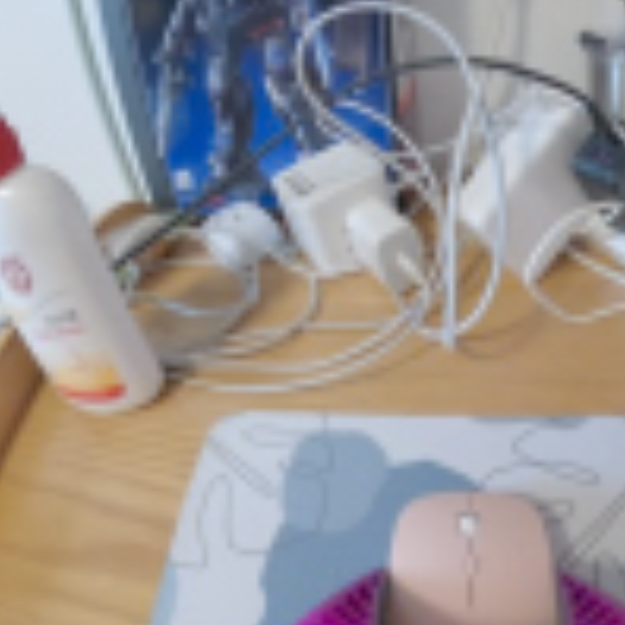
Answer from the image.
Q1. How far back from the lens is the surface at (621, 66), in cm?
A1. About 27.0cm.

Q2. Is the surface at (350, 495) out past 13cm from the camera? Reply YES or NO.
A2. YES.

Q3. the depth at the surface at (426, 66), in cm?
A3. Roughly 23.9cm from the viewpoint.

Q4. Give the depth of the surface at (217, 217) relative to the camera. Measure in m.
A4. Roughly 0.430m from the viewpoint.

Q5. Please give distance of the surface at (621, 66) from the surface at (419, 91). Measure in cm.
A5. Around 16.8cm.

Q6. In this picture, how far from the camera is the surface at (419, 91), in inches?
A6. Close to 16.0in.

